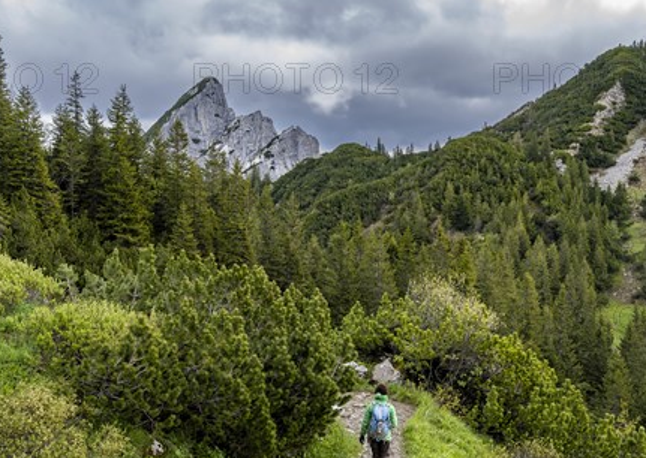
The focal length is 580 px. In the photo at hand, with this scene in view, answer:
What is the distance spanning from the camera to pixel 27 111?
60.1 metres

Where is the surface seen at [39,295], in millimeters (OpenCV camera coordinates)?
(-9075, 2161, 18649)

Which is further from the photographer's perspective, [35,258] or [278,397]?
[35,258]

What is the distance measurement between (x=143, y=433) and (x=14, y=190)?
46.2 m

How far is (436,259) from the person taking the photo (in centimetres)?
7435

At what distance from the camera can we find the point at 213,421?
1360 cm

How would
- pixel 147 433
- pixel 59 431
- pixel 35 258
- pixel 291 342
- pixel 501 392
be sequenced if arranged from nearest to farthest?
pixel 59 431, pixel 147 433, pixel 291 342, pixel 501 392, pixel 35 258

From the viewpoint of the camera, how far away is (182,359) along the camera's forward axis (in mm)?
13805

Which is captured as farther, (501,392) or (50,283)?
(501,392)

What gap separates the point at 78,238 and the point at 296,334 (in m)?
41.9

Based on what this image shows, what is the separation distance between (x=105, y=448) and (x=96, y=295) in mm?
8667

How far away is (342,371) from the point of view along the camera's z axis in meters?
16.7

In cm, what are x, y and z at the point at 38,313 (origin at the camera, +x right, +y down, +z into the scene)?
(-742, 223, 1514)

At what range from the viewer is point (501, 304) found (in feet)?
231

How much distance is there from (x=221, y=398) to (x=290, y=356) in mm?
2143

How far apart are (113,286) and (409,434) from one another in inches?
441

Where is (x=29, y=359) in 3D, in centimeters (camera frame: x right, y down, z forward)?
(-699, 314, 1378)

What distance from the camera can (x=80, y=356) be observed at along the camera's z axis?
1333 centimetres

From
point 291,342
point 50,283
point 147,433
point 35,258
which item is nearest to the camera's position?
point 147,433

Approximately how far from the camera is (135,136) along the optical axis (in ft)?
224

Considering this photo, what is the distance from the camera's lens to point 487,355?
26315 mm

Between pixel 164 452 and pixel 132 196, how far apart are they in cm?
4645

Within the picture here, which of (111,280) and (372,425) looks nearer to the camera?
(372,425)
